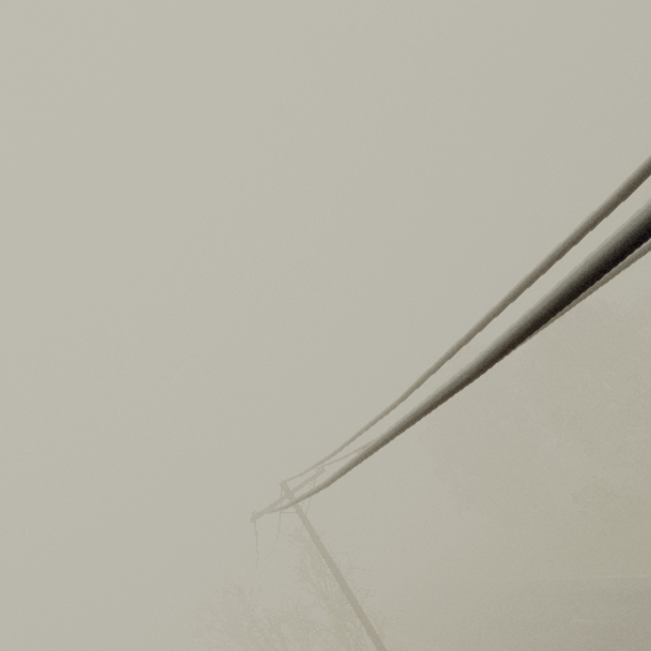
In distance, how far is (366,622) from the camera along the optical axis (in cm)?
1514

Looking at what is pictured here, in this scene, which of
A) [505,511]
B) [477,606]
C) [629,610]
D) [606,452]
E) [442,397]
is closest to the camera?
[442,397]

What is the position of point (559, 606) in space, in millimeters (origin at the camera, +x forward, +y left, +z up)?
(24657, -12783, -15098)

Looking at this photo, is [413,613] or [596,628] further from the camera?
[413,613]

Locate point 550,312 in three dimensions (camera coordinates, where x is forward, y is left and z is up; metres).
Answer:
(1.58, -0.80, 0.05)

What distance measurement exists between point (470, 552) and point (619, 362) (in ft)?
89.0

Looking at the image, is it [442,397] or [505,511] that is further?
[505,511]

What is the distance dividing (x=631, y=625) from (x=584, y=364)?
18.6 meters

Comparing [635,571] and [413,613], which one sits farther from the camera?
[413,613]

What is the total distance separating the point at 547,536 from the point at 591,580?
12.1m

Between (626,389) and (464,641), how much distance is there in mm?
21920

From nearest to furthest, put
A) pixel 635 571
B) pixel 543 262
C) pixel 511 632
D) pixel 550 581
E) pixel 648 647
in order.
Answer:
pixel 543 262 → pixel 648 647 → pixel 635 571 → pixel 511 632 → pixel 550 581

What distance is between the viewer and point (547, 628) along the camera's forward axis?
23.4 metres

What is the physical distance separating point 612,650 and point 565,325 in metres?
19.0

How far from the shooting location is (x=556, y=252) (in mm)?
2912

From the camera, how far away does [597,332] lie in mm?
31160

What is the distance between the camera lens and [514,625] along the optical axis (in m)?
26.2

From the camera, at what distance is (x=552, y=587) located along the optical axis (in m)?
27.6
